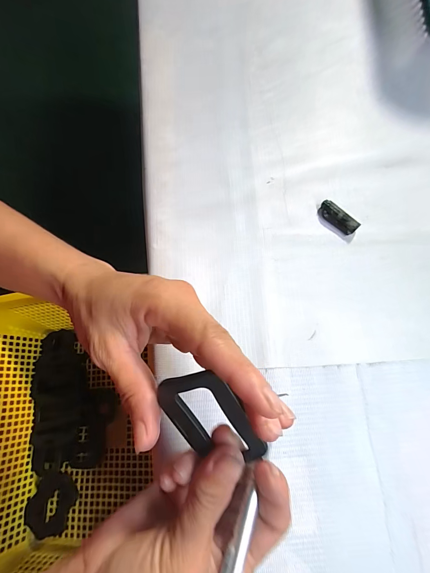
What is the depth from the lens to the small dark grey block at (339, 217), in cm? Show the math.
Opposite edges: (320, 205), (355, 231)
True size parallel to the image plane: about 4.1 cm
Size in the image = sqrt((355 - 320)^2 + (231 - 205)^2) = 44 px
Focal length: about 300 px
Depth = focal length * true size / size in the image = 300 * 4.1 / 44 = 28.0 cm
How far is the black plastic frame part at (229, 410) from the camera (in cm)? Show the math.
Opposite edges: (179, 376), (247, 462)
True size parallel to the image plane: about 5.4 cm
Size in the image = sqrt((247 - 179)^2 + (462 - 376)^2) = 110 px
Depth = focal length * true size / size in the image = 300 * 5.4 / 110 = 14.7 cm
